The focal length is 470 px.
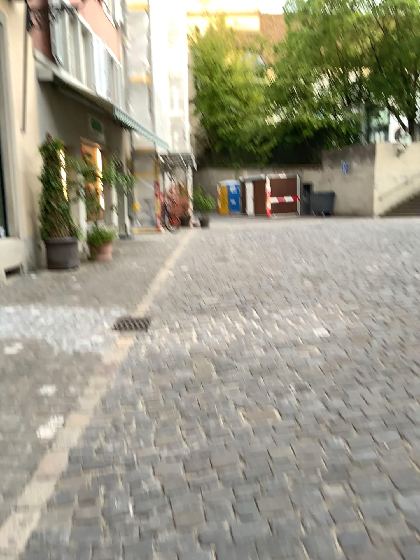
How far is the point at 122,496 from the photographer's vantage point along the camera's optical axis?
224 cm

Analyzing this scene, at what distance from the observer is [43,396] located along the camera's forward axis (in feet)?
10.7

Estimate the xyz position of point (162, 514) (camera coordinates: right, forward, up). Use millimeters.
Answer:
(-220, 2094, -1059)

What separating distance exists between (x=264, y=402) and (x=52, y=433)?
1.33 meters

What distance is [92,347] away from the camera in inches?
165

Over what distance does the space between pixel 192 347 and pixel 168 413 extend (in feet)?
3.92

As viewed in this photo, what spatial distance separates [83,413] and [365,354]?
2.17m

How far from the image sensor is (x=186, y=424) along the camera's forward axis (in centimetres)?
284

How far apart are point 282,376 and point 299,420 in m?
0.64

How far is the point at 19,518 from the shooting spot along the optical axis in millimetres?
2121

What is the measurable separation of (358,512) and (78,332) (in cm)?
319

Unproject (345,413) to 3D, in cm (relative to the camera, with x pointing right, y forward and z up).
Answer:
(81, 281, -81)

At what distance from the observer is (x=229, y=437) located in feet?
8.73

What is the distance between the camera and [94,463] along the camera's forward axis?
2508 mm

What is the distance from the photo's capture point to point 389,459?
2346 millimetres

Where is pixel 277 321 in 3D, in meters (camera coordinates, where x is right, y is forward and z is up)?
(0.68, 4.73, -0.44)

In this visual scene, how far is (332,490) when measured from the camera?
2168 millimetres
